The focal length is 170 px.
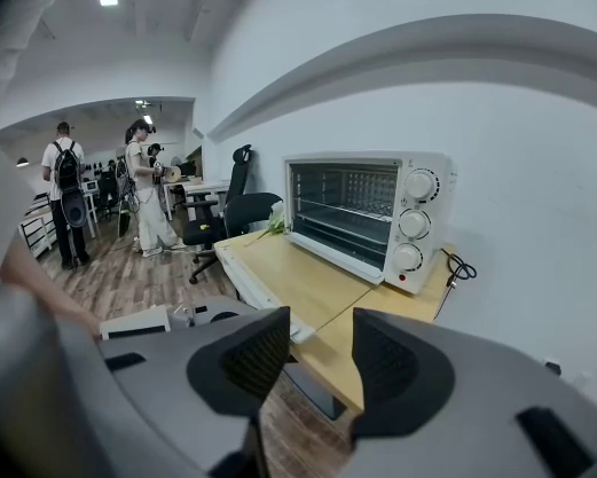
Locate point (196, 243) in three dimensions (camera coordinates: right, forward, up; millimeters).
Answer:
(-892, 1434, -50)

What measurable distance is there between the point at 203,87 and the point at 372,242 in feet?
12.120

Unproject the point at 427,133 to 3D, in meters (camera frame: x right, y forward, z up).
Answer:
(0.464, 0.458, 0.380)

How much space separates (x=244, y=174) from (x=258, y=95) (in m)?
0.654

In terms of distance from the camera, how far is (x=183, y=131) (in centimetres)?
397.7

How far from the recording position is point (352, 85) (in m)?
0.617

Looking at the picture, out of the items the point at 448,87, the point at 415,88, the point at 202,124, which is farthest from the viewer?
the point at 202,124

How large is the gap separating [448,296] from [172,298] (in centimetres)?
192.5

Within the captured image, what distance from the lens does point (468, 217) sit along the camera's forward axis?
43.0 cm

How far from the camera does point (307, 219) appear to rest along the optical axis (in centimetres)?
56.1

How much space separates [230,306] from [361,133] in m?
0.816

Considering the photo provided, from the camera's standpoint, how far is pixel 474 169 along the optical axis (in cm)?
37.0

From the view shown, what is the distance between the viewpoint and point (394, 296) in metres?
0.313

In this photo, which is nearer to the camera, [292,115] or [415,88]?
[415,88]

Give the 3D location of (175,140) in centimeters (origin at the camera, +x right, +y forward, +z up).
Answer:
(-365.5, 411.4, 275.6)

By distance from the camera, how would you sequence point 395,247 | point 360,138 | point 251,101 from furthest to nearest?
point 251,101 > point 360,138 > point 395,247

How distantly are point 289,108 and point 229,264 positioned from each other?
113.1 centimetres

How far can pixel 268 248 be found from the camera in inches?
21.22

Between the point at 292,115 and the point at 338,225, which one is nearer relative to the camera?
the point at 338,225

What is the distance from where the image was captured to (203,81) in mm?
2168

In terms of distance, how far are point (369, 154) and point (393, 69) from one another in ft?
2.029

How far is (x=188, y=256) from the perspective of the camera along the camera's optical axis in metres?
2.011

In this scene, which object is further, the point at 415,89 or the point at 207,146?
the point at 207,146
